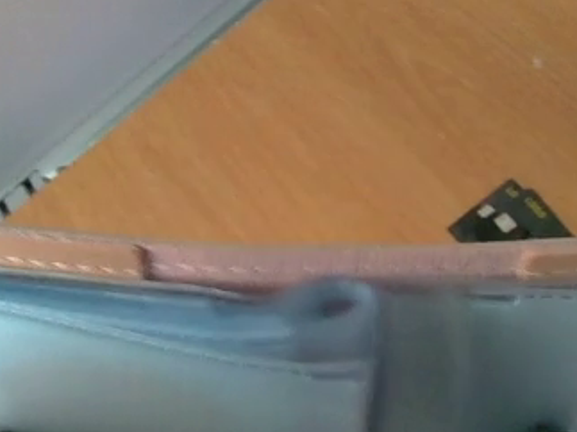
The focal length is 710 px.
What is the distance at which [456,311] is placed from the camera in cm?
8.1

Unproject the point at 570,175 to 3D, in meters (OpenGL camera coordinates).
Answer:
(0.175, 0.025, -0.441)

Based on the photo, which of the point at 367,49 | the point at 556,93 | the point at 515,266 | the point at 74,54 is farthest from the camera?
the point at 74,54

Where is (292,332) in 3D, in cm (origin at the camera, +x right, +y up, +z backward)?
(0.0, -1.3, -7.9)

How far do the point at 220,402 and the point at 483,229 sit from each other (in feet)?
1.26

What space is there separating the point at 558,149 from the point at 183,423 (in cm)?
41.2

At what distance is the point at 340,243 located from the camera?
1.557 ft

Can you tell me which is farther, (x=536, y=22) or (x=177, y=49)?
(x=177, y=49)

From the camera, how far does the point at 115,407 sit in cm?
8.7

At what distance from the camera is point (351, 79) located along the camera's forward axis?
1.710ft

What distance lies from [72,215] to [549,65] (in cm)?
37.2

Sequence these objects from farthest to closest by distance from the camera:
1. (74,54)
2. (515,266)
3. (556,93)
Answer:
(74,54) → (556,93) → (515,266)

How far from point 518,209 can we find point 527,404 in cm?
37.2

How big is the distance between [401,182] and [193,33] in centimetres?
26.1

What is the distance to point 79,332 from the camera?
0.08 m

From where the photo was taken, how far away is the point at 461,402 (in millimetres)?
88

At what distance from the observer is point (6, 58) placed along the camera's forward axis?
21.93 inches

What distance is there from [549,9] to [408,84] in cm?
10.8

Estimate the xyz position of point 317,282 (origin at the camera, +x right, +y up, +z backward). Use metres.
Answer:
(0.003, -0.007, -0.078)

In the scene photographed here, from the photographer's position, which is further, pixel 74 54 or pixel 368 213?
pixel 74 54

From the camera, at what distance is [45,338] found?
83 mm

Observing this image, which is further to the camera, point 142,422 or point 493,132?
point 493,132

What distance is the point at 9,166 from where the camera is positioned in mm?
635
